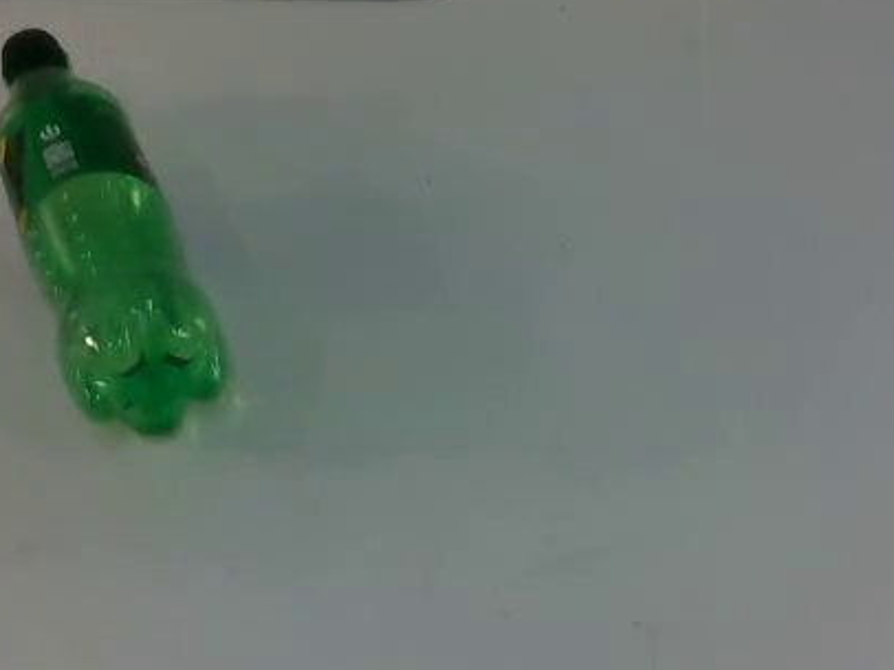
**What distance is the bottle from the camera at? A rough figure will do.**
Its depth is about 50 cm.

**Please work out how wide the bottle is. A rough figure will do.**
Somewhere near 6 cm.

